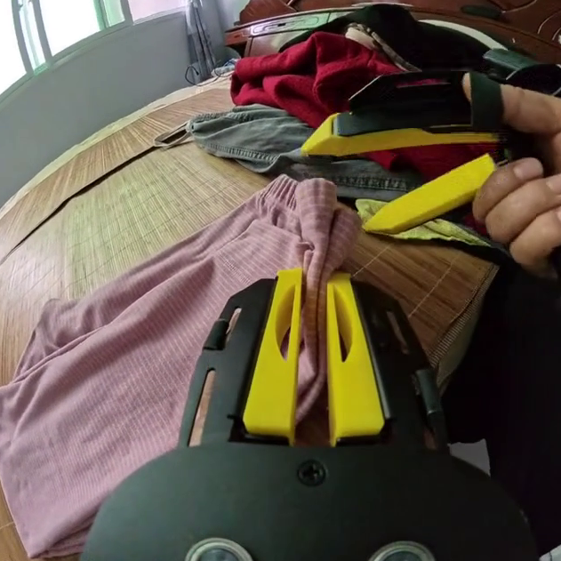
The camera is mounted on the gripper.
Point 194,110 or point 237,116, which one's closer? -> point 237,116
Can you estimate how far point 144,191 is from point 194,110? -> approx. 58.7 cm
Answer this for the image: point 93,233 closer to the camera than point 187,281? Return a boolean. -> false
